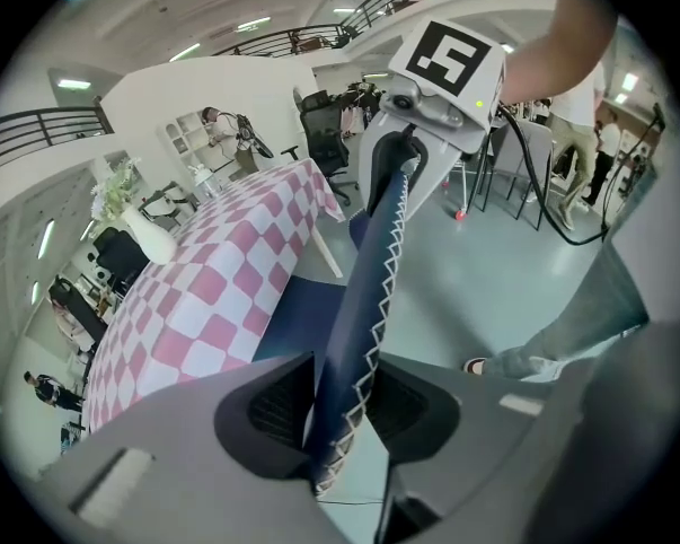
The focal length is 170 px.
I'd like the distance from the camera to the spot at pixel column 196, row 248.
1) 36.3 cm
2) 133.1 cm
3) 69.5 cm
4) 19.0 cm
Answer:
1
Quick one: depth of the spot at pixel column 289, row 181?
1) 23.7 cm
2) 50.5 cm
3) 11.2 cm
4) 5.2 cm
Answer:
2
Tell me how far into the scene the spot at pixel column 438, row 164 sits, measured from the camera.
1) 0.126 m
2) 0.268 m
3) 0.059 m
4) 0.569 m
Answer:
1
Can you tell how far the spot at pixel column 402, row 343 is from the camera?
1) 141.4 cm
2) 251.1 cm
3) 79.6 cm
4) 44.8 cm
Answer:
3
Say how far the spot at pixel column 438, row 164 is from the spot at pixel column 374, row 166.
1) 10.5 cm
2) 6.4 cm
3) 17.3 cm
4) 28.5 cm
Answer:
2
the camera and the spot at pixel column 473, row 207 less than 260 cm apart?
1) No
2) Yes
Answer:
2
